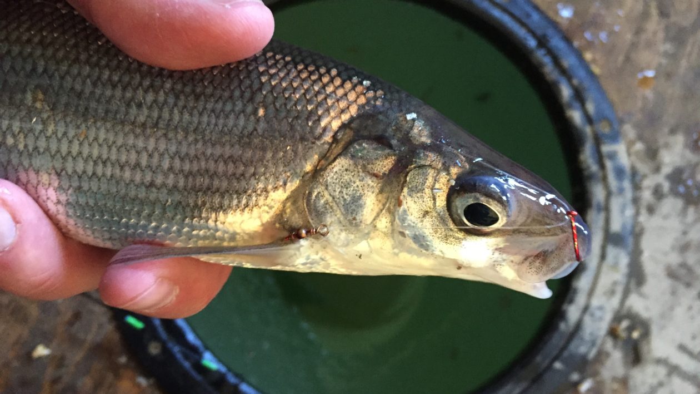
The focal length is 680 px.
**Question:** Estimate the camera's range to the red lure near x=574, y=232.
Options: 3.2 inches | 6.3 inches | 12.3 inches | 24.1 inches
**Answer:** 6.3 inches

